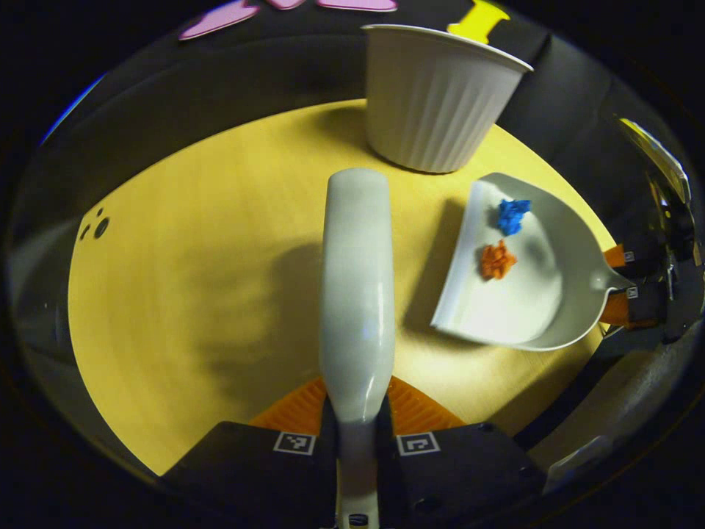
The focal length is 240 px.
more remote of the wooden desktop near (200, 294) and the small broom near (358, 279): wooden desktop
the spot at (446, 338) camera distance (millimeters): 203
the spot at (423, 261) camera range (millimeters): 236
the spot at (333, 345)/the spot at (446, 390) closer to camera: spot at (333, 345)
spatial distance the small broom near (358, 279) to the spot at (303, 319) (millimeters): 128
